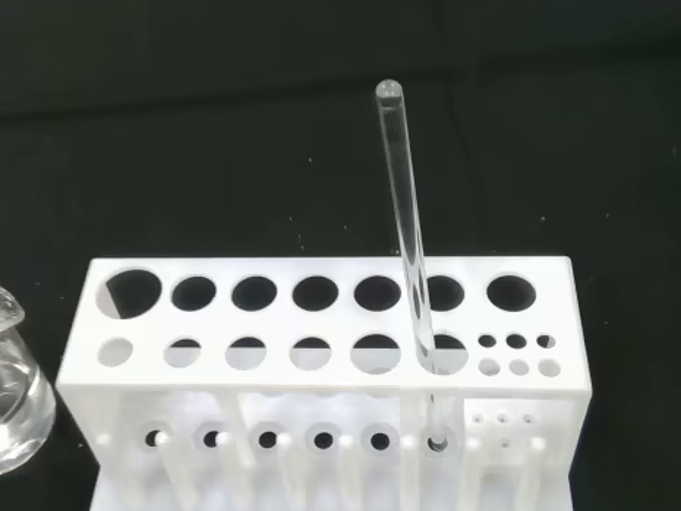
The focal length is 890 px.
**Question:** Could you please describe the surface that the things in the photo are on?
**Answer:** They are on a plain black surface.

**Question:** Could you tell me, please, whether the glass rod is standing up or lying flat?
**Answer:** The glass rod is standing up, leaning slightly.

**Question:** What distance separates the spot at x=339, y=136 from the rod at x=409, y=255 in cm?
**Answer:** 29.6

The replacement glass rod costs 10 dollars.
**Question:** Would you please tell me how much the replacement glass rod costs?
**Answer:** The replacement glass rod costs 10 dollars.

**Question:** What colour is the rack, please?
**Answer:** White

